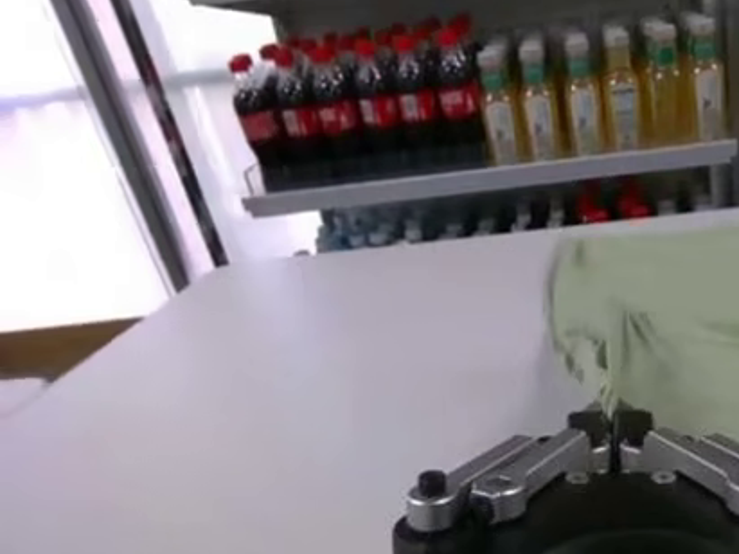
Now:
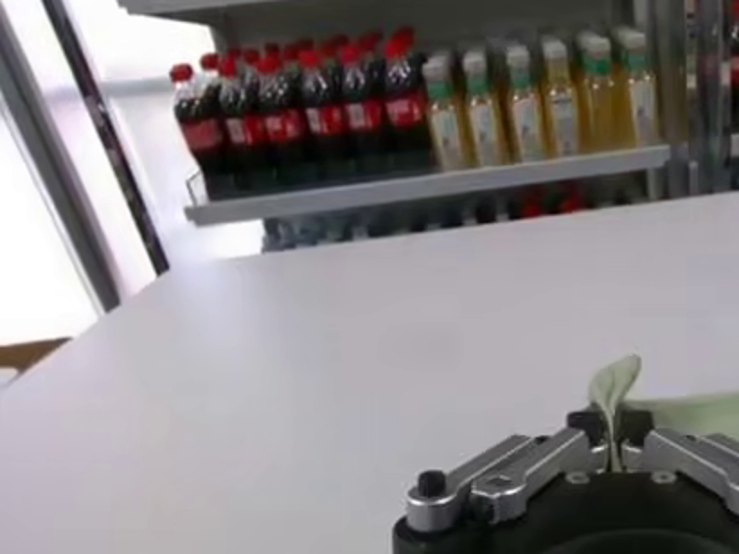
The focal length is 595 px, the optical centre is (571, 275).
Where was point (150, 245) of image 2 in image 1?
[208, 236]
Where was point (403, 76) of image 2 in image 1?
[457, 65]
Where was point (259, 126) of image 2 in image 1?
[314, 118]
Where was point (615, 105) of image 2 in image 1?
[679, 96]
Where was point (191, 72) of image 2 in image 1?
[250, 63]
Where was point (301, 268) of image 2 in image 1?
[338, 274]
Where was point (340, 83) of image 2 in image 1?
[395, 73]
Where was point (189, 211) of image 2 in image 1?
[246, 202]
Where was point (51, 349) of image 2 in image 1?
[127, 328]
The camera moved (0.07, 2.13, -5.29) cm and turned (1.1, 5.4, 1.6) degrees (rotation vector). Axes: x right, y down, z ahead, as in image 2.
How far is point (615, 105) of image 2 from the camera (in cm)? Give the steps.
Match in image 1: (679, 96)
Lens distortion: small
Corrected for the turn = (679, 96) rotated by (-1.1, -5.4, -1.6) degrees = (617, 108)
Disparity in y = 108 - 105 = 3 px, too small to triangulate
Depth ~ 109.6 cm
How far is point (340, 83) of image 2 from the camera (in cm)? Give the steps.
Match in image 1: (395, 73)
Lens distortion: small
Corrected for the turn = (395, 73) rotated by (-1.1, -5.4, -1.6) degrees = (328, 85)
Disparity in x = 328 - 340 = -12 px
Pixels from centre = 328 - 571 = -243 px
Depth = (focal length * move right - pixels from centre * move ahead) / disparity = (595 * 0.07 - (-243) * (-5.29)) / (-12) = (41.65 - 1285.47) / (-12) = -1243.82 / (-12) = 103.7 cm
